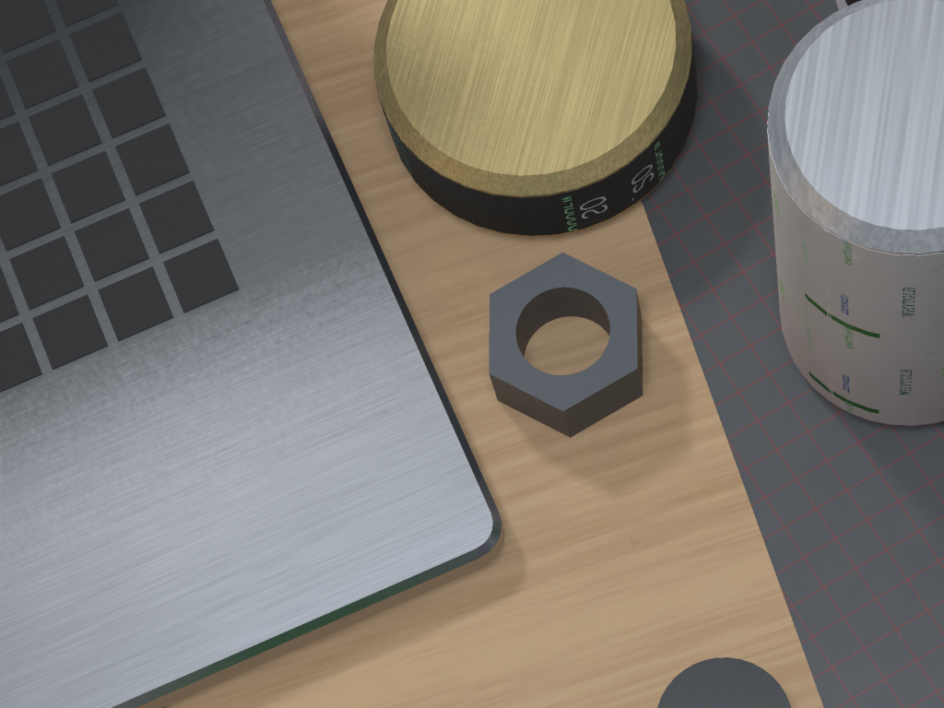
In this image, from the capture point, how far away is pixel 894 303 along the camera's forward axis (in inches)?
28.24

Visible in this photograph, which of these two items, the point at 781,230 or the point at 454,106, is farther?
the point at 454,106

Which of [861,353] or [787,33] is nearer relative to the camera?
[861,353]

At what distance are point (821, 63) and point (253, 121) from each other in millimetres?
195

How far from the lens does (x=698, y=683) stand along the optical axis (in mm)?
763

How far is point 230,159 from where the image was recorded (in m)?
0.84

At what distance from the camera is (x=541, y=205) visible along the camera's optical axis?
80.6 centimetres

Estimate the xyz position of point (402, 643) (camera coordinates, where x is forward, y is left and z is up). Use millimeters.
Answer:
(793, 18, -75)

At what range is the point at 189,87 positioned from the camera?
0.85 metres

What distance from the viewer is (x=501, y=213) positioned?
814mm

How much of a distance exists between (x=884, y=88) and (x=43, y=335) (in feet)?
0.81

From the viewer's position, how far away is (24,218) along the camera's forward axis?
0.84 meters

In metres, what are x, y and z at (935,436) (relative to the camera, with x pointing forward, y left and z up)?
(0.797, -0.120, -0.021)

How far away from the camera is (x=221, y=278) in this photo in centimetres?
82.2

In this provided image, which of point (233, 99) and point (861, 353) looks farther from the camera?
point (233, 99)

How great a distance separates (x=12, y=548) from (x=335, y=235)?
0.12 metres

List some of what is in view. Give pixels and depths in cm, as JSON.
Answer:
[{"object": "nut", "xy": [545, 304], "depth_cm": 80.9}]

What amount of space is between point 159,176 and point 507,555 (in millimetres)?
143
